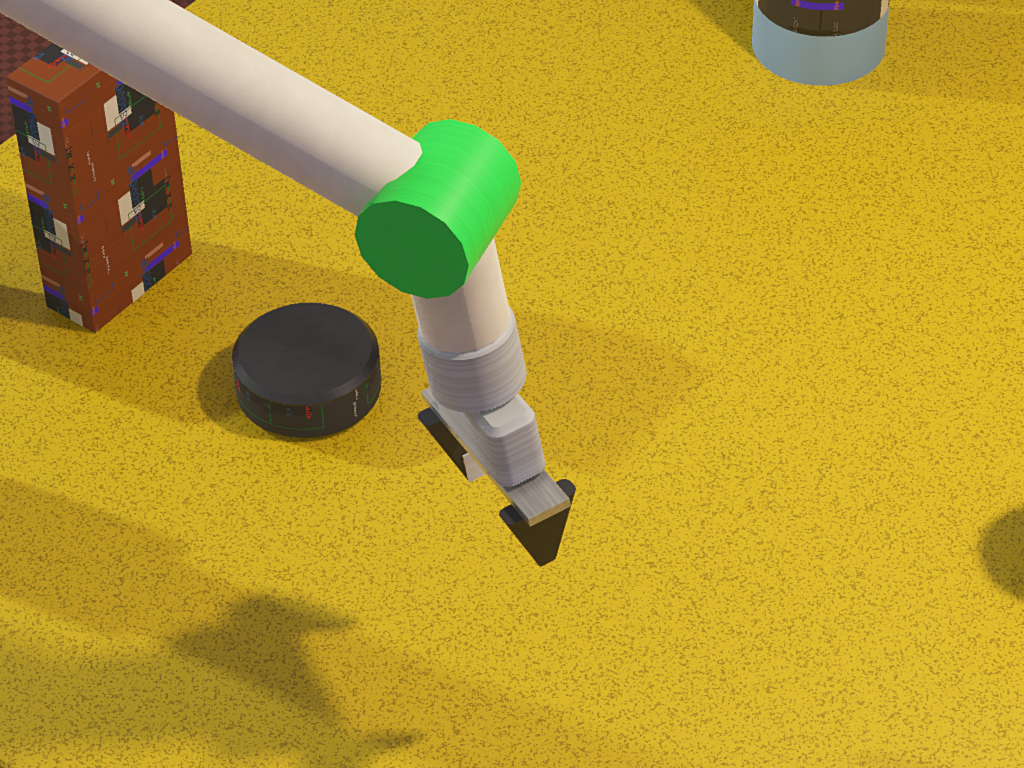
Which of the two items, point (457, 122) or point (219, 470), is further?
point (219, 470)

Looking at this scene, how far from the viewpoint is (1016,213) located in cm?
182.6

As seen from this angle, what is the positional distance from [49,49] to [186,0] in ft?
4.86

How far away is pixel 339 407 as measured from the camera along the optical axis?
1684mm

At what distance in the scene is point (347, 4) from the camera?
199.1 centimetres

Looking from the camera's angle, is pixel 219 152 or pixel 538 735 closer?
pixel 538 735

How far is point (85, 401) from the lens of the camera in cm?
172.4

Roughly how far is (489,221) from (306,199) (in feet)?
1.69

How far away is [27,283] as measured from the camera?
5.898 feet

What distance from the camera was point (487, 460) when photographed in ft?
4.70

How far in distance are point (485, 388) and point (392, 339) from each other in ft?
1.17

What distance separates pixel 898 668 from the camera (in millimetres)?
1568

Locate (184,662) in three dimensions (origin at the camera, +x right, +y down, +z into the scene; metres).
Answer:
(-0.175, 0.149, 1.581)

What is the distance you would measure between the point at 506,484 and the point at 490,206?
0.15 metres

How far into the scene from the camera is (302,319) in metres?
1.72

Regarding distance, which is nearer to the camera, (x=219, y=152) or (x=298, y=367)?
(x=298, y=367)

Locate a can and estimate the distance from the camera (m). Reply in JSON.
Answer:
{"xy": [307, 370], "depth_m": 1.688}

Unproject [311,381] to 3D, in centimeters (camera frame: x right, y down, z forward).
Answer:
(-11.4, -0.1, 168.2)
